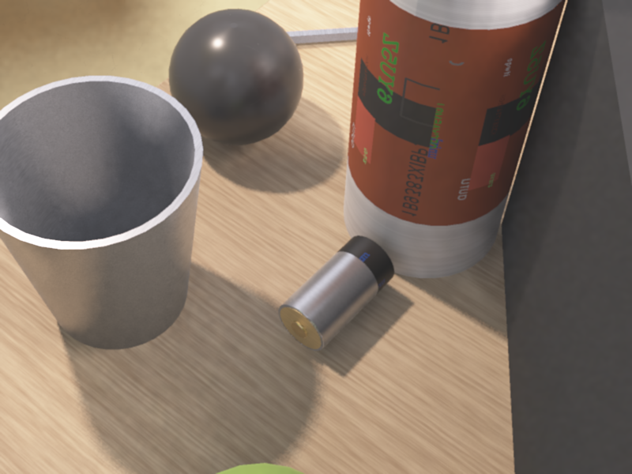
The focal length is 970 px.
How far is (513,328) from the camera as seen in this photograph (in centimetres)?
42.0

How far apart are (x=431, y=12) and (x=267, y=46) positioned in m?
0.138

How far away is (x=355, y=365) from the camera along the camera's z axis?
1.381 ft

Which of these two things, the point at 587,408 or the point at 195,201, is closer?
the point at 587,408

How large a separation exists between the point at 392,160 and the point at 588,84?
98mm

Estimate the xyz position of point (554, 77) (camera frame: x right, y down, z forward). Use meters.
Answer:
(0.092, -0.062, 0.374)

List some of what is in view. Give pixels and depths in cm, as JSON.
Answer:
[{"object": "ball", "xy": [237, 76], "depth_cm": 44.6}, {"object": "cup", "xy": [98, 189], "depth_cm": 43.1}]

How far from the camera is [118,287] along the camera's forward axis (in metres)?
0.372

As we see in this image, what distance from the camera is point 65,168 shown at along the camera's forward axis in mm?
416

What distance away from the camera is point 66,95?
15.47 inches

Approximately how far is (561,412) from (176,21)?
1.622m

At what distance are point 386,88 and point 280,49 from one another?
0.103 metres

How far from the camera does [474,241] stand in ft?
1.430

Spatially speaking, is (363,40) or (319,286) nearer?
(363,40)

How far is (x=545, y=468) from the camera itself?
339mm

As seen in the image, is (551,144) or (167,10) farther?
(167,10)

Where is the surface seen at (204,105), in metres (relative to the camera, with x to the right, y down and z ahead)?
(-0.052, -0.062, 0.453)

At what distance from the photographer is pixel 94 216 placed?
441 mm
